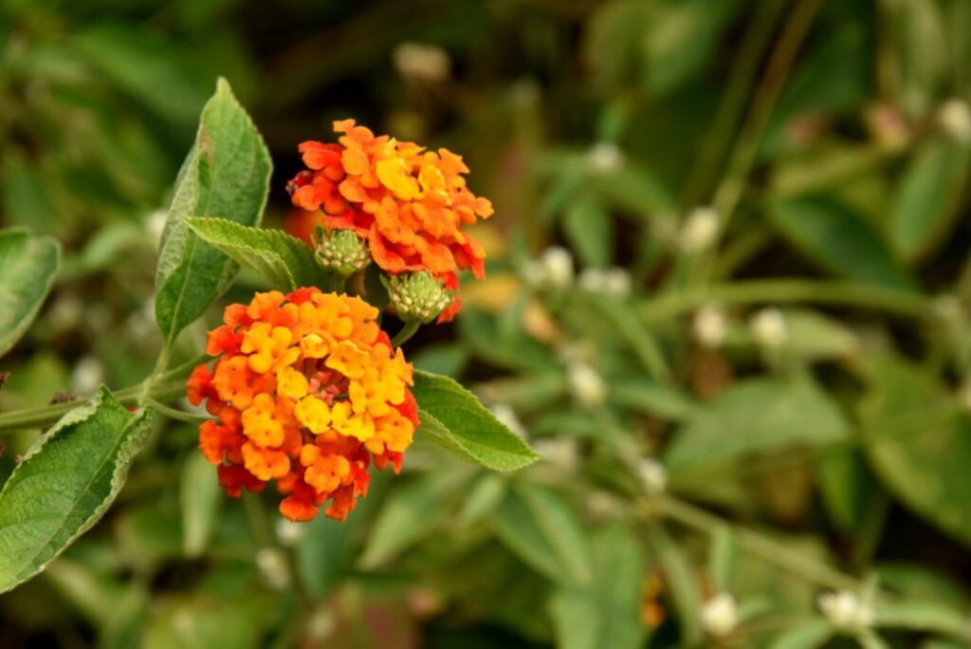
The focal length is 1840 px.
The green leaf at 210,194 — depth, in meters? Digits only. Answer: 0.259
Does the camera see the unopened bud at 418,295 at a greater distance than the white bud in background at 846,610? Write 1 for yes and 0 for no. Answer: 0
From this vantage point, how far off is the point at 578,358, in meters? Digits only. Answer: 0.377
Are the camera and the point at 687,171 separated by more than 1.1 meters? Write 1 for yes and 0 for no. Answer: 0
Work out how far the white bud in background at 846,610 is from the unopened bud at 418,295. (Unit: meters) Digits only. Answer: 0.132
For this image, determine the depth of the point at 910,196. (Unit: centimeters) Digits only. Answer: 41.6
